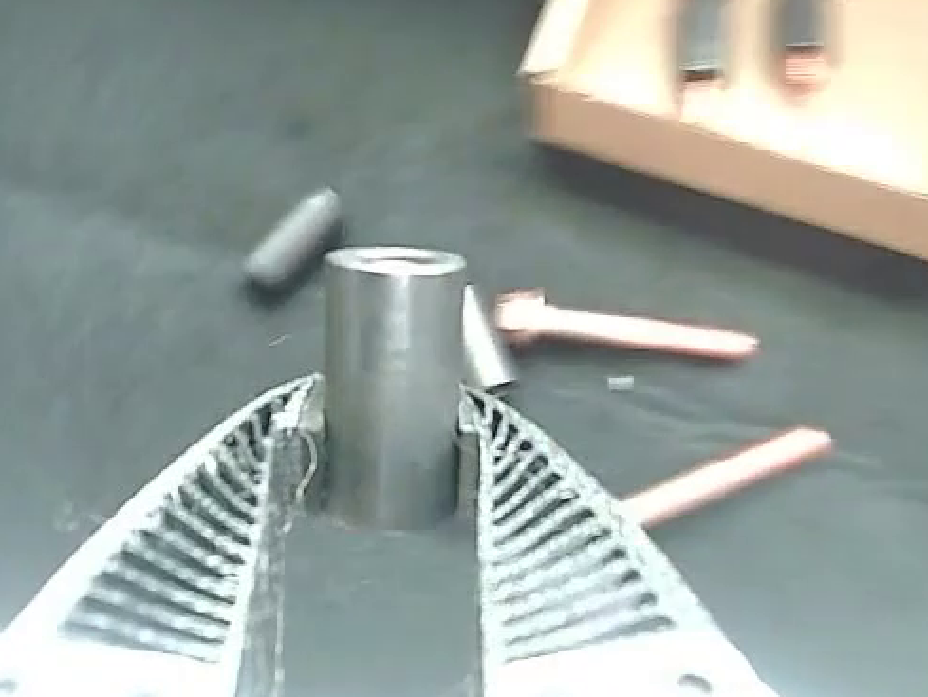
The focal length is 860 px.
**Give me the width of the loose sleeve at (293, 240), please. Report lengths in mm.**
20 mm.

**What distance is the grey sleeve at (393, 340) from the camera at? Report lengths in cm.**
11.5 cm.

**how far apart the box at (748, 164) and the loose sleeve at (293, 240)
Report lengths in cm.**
15.5 cm.

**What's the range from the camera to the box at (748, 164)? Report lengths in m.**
0.278 m.

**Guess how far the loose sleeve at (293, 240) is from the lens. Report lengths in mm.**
307 mm.

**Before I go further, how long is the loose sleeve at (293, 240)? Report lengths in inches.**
1.8 in.

